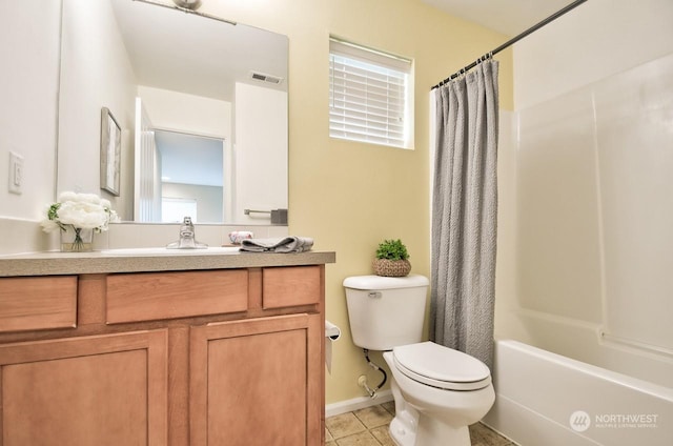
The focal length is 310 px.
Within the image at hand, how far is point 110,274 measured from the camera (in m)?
0.80

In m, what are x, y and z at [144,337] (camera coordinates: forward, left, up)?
(0.82, 0.50, -0.30)

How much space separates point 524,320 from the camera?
6.93ft

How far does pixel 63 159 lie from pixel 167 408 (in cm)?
103

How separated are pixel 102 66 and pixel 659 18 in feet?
9.48

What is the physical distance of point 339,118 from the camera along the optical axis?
198 centimetres

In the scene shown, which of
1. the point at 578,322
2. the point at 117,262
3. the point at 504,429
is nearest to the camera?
the point at 117,262

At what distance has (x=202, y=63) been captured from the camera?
5.07 feet

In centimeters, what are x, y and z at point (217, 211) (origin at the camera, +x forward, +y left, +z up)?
(154, 59, 5)

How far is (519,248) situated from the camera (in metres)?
2.17

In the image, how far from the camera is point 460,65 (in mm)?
2295

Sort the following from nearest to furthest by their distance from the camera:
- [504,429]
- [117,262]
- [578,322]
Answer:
1. [117,262]
2. [504,429]
3. [578,322]

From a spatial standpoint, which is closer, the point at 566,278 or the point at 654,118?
the point at 654,118

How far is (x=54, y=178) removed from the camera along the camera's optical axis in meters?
1.19

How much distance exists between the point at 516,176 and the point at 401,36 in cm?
125

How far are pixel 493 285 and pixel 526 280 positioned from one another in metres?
0.76

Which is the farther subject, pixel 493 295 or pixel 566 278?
pixel 566 278

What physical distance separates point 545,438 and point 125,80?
246 cm

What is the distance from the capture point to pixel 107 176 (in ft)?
4.45

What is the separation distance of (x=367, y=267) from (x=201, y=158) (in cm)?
110

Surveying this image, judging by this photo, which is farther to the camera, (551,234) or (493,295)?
(551,234)

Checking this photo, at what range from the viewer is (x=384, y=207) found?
1984 millimetres

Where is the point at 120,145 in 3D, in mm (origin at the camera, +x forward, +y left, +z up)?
(1393, 959, 343)
